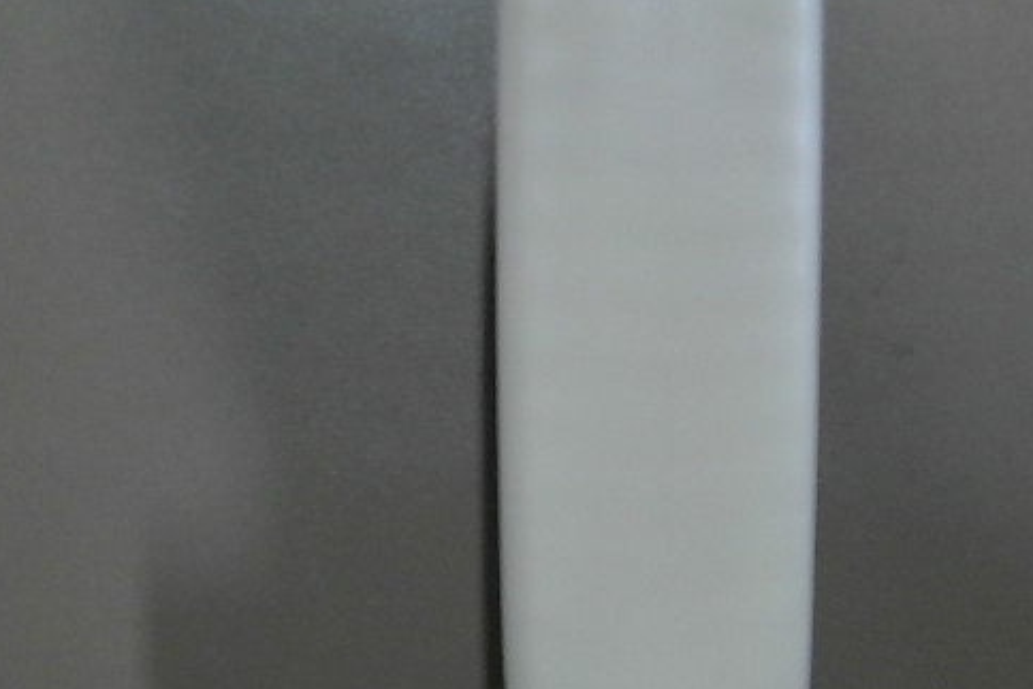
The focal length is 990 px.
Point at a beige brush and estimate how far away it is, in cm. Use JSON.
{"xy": [664, 474], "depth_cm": 12.5}
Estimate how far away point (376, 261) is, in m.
0.17
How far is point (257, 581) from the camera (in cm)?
17.1
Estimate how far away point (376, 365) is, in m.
0.17
